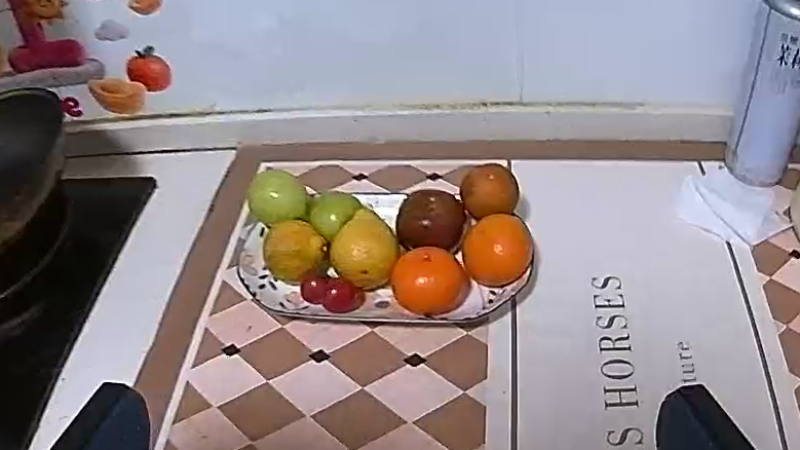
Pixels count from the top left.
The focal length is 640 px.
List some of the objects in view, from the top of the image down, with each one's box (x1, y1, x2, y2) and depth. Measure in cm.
orange fruit: [459, 163, 520, 220], 57.1 cm
green fruit: [247, 168, 309, 226], 59.8 cm
green fruit: [308, 191, 364, 239], 59.6 cm
white fruit tray: [235, 193, 534, 324], 55.2 cm
yellow fruit: [330, 209, 398, 291], 54.6 cm
orange fruit: [461, 213, 534, 287], 53.7 cm
green fruit: [263, 220, 327, 284], 56.6 cm
orange fruit: [390, 246, 469, 315], 52.6 cm
dark red fruit: [322, 278, 365, 313], 54.6 cm

